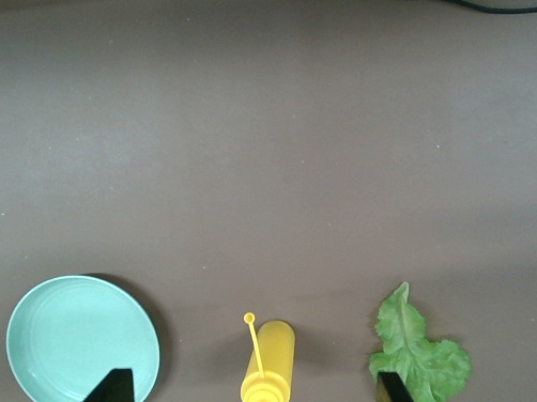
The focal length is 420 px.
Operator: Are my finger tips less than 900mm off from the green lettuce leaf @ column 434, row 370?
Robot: yep
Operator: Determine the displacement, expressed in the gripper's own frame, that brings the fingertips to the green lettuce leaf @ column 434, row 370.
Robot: right by 199mm, down by 154mm, forward by 331mm
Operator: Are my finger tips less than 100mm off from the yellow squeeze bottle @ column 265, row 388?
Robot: nope
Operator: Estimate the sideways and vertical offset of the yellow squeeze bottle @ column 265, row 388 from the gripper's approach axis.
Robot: left by 6mm, down by 111mm
